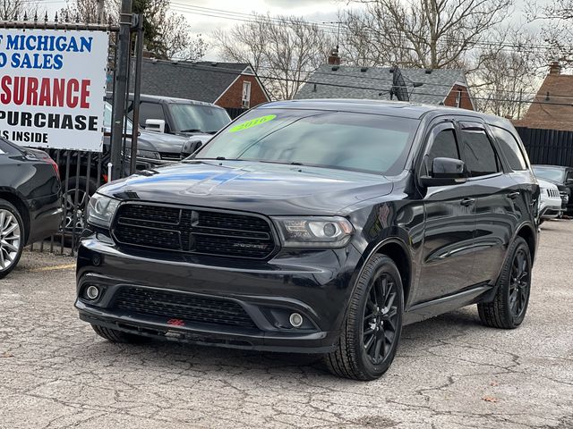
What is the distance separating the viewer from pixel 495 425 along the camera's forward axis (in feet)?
17.7

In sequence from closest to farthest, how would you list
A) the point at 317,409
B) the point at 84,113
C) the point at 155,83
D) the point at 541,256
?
the point at 317,409, the point at 84,113, the point at 541,256, the point at 155,83

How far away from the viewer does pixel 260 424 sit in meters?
5.11

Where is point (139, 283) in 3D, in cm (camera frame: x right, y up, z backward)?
(-85, -40, -595)

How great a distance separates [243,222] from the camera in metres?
5.81

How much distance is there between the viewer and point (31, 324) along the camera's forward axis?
24.5ft

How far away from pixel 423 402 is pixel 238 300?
47.4 inches

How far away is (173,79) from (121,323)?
49.0 meters

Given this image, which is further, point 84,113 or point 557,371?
point 84,113

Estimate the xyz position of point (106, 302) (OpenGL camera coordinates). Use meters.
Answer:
(-1.07, -0.53, -6.13)

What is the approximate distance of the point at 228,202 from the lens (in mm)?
5852

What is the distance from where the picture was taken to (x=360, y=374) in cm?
611

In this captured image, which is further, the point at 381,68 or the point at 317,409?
the point at 381,68

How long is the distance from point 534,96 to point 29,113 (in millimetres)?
60606

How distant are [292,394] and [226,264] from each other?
0.82 metres

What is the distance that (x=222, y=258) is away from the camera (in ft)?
19.1

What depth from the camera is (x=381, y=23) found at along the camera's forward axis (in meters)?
57.4

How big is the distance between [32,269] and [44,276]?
1.75 ft

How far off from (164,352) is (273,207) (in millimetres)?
1477

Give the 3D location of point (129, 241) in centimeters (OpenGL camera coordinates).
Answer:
(-94, -16, -610)

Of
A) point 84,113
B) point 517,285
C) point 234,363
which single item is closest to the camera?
point 234,363

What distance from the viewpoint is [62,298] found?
873cm
